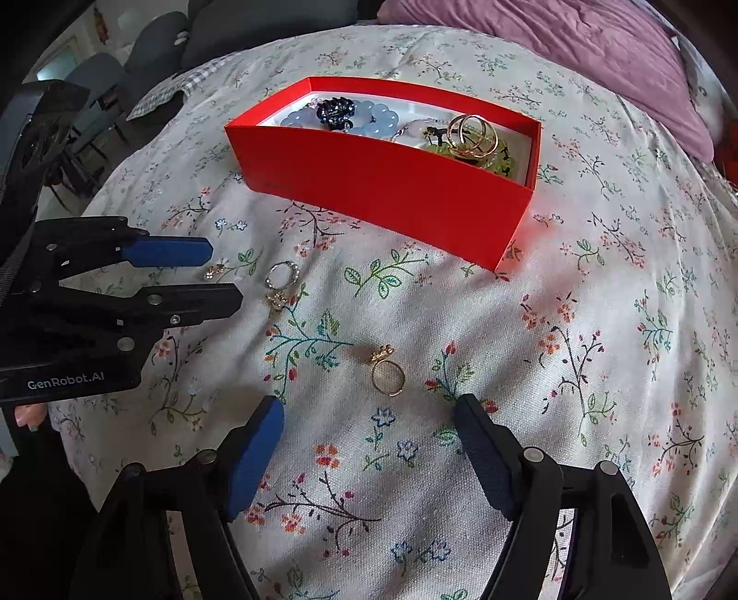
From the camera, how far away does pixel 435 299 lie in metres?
0.14

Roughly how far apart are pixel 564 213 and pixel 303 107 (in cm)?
20.1

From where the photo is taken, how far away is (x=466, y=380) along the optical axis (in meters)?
0.12

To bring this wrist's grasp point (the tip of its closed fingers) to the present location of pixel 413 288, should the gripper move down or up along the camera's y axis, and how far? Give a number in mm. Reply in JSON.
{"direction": "up", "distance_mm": 55}

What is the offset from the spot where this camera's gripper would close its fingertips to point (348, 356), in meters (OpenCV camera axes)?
(-0.011, -0.022, 0.001)

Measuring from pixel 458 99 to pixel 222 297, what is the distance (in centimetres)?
18.6

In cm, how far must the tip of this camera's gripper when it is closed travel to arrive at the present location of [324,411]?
2.3

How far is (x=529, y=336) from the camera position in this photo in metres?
0.12

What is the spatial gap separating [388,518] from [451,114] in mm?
225

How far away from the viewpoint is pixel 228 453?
0.07m

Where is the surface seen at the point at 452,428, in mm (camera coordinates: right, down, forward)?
(34, 43, 110)

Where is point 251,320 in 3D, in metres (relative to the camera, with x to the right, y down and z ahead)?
(-0.062, -0.002, 0.139)

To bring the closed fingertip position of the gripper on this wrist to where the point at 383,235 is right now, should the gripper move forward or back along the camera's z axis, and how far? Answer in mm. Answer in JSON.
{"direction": "forward", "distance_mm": 23}

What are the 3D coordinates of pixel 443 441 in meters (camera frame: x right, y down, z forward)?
(0.030, 0.048, 0.108)

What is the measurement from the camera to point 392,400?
0.12 meters

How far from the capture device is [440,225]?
133mm

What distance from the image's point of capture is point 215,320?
0.463 ft

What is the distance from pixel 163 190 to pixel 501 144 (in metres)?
0.28

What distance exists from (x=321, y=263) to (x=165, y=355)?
107 millimetres

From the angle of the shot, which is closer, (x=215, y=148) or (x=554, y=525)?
(x=554, y=525)

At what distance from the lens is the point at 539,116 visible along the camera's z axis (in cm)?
19.8

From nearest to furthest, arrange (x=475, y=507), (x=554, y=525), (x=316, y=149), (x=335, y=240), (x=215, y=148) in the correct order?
(x=554, y=525)
(x=475, y=507)
(x=316, y=149)
(x=335, y=240)
(x=215, y=148)

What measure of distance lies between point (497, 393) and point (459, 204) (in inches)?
3.37

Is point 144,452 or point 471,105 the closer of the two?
point 144,452

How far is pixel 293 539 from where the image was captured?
3.70 inches

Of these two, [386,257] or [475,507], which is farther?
[386,257]

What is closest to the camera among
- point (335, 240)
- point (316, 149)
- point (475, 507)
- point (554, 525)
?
point (554, 525)
